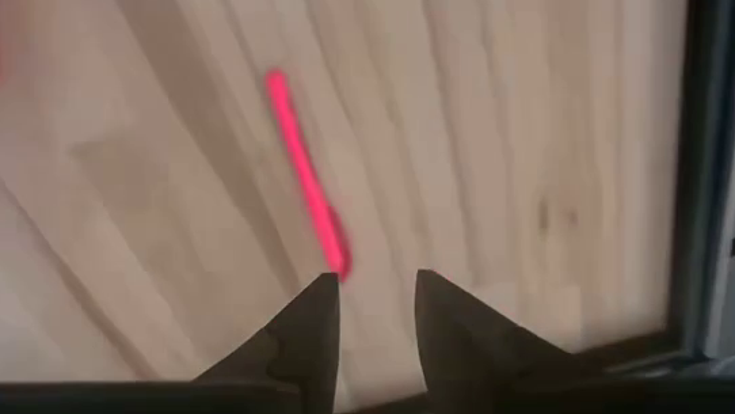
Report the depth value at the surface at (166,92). 9.0 in
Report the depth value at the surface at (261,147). 9.8 in
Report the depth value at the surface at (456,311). 3.2 in
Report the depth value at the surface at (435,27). 9.1 in
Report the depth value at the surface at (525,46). 9.5 in
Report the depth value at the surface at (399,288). 12.0 in
